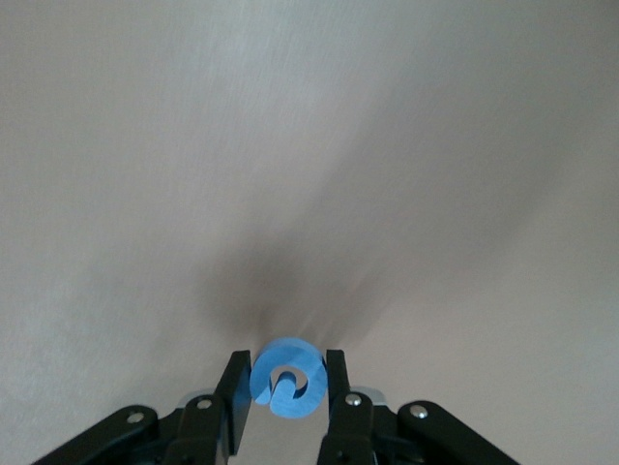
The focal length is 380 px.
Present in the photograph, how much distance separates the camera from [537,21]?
183mm

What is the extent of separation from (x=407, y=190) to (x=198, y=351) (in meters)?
0.125

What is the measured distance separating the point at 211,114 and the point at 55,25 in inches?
2.67

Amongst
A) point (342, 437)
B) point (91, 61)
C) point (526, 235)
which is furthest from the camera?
point (526, 235)

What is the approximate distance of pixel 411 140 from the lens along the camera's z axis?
0.587 feet

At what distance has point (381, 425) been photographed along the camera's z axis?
110mm

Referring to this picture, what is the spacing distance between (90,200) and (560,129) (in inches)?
9.00

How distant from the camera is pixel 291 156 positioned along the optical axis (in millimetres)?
170

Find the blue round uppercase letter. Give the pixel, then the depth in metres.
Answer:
[295, 357], 0.150 metres

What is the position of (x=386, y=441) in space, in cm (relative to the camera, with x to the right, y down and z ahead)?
(2.1, 5.8, 10.5)

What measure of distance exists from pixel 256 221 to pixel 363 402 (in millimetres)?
90

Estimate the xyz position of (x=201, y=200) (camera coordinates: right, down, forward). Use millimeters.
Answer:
(-49, -15, 165)

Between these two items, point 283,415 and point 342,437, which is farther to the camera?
point 283,415

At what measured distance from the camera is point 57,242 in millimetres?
157

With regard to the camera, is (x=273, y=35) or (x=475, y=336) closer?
(x=273, y=35)

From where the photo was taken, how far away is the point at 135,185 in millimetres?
160

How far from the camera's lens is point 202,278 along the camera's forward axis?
170 millimetres

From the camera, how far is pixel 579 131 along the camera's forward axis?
0.194 meters
